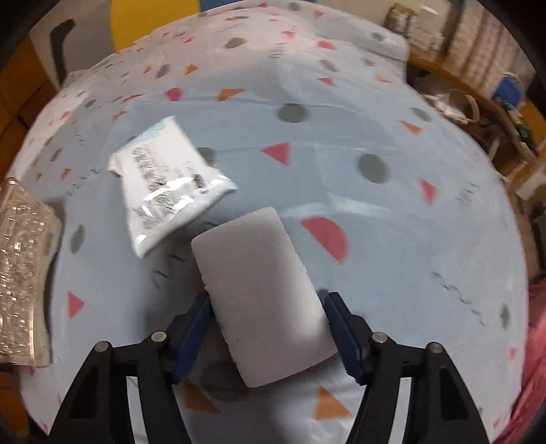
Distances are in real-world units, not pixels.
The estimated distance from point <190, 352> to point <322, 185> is 142 mm.
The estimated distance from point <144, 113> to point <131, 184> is 153 mm.
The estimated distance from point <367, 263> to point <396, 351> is 79 mm.
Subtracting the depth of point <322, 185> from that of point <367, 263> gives -22 mm.
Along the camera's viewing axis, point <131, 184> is 128 mm out.
